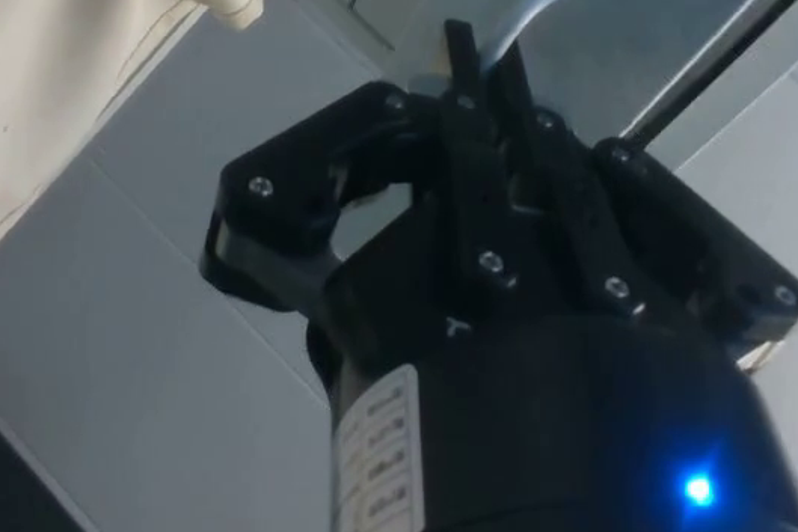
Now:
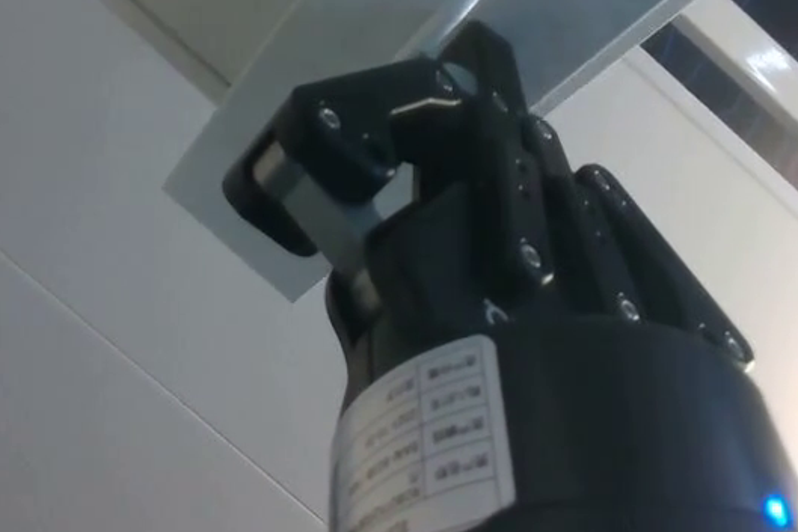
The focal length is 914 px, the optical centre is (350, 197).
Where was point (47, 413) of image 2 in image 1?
[265, 471]
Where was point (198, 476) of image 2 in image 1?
out of view
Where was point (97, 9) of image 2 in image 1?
[336, 91]
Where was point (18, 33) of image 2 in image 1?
[266, 113]
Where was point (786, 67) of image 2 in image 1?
out of view
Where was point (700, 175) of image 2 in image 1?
out of view
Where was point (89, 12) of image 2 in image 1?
[329, 94]
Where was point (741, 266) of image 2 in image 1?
out of view
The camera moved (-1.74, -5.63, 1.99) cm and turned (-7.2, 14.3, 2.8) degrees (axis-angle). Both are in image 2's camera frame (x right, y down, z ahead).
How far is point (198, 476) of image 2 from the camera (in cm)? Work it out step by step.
Match in image 1: out of view, so can't triangulate
Depth by eye ~ 133.3 cm
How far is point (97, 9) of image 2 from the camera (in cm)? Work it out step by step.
Match in image 1: (336, 91)
Lens distortion: small
Corrected for the turn = (336, 91) rotated by (7.2, -14.3, -2.8) degrees = (90, -28)
Parallax in y = -28 - 9 = -37 px
Pixels from centre = -28 - 197 = -225 px
Depth = (focal length * move down - pixels from centre * move ahead) / parallax = (914 * (-5.63) - (-225) * 1.99) / (-37) = (-5145.82 - (-447.75)) / (-37) = -4698.07 / (-37) = 127.0 cm
